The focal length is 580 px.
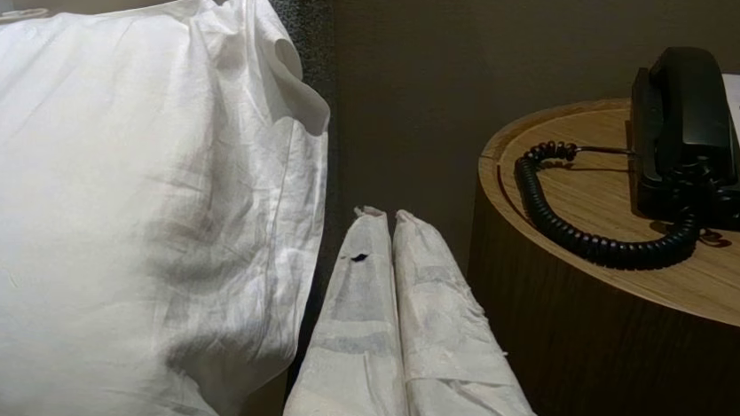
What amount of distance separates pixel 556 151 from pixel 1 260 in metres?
0.428

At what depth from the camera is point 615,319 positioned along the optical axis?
0.371 meters

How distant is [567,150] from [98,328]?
403 millimetres

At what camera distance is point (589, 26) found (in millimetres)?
719

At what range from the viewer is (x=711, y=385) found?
0.353 meters

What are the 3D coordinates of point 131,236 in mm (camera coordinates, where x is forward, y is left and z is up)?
(309, 129, -15)

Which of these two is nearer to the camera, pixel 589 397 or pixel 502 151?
pixel 589 397

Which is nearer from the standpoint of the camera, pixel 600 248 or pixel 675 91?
pixel 600 248

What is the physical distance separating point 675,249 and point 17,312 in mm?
393

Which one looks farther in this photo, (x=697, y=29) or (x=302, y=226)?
(x=697, y=29)

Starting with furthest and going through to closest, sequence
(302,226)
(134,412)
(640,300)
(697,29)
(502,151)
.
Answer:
(697,29)
(502,151)
(302,226)
(640,300)
(134,412)

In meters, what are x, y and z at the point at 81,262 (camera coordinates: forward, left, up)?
(0.290, 0.148, -0.028)

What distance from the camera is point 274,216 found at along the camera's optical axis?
0.439m

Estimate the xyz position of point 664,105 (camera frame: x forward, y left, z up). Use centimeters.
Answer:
(50.2, -24.1, 8.3)

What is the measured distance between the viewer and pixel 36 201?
0.314m

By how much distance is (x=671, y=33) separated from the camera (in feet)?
2.373

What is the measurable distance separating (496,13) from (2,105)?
0.536 m

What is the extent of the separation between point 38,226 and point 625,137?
499 millimetres

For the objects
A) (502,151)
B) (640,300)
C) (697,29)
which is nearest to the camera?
(640,300)

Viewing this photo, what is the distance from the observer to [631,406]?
387 millimetres

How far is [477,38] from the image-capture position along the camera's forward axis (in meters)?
0.728

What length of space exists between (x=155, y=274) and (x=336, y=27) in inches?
19.27

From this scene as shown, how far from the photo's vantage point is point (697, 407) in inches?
14.33
